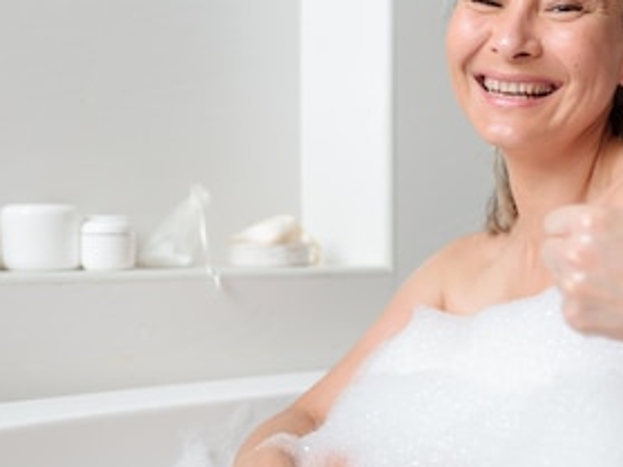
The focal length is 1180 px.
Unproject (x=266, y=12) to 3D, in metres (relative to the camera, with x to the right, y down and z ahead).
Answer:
(-0.09, -0.43, 2.33)

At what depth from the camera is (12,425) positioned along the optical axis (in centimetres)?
137

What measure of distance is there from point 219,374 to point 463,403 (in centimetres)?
85

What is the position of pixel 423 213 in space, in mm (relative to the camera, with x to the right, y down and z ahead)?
(208, -37, 2200)

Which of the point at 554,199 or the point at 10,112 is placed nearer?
the point at 554,199

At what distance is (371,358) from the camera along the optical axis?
1371 millimetres

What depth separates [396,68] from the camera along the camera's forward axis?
7.07 ft

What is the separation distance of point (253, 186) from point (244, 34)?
29 cm

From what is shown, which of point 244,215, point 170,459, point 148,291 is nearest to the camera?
point 170,459

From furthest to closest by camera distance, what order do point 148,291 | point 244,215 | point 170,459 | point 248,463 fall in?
1. point 244,215
2. point 148,291
3. point 170,459
4. point 248,463

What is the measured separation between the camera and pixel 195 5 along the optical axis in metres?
2.24

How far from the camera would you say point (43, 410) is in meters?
1.44

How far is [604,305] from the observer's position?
0.80 metres

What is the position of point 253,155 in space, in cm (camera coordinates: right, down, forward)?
(-11, -15, 231)

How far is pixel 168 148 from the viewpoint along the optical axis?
7.24 feet

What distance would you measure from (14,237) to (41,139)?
0.23 m

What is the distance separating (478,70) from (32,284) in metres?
0.88

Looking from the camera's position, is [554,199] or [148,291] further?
[148,291]

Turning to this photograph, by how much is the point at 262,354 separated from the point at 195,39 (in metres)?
0.62

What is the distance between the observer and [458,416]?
118 centimetres

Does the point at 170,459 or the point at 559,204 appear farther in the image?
the point at 170,459

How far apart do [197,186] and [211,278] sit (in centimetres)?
28

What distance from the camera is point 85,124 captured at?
2100mm
